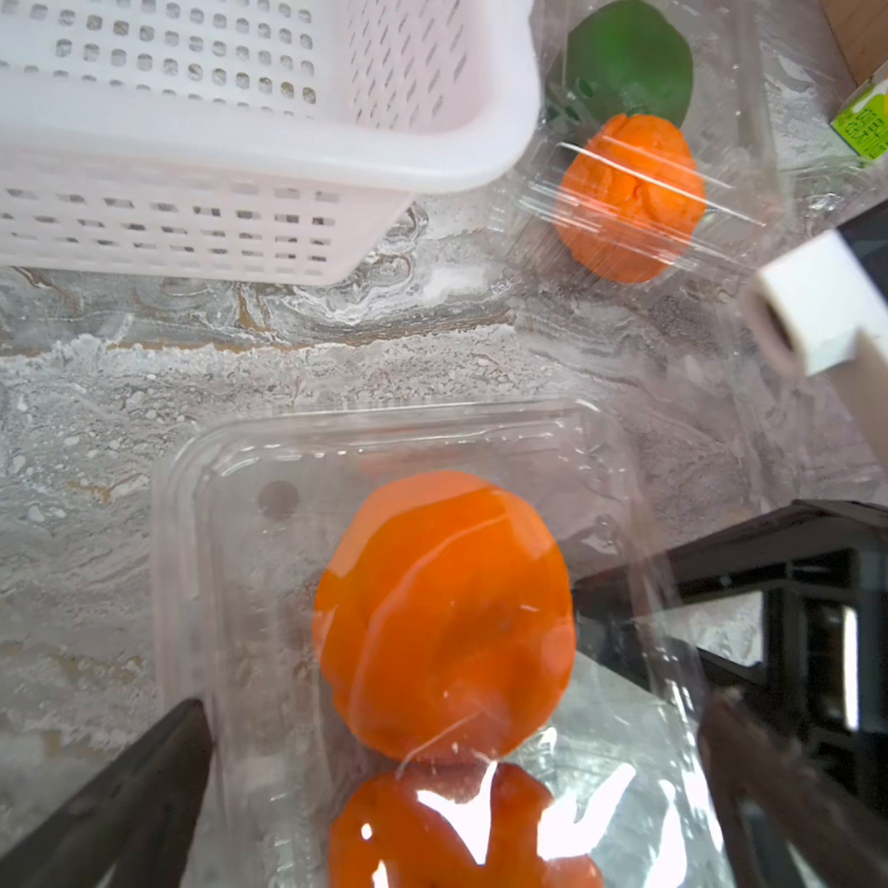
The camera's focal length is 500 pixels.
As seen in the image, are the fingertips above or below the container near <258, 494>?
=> Below
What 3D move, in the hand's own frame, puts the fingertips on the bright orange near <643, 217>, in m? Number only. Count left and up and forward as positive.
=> -0.079, 0.070, 0.168
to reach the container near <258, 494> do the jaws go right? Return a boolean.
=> False
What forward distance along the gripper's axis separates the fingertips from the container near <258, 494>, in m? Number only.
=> 0.090
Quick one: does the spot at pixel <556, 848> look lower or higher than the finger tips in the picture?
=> Lower
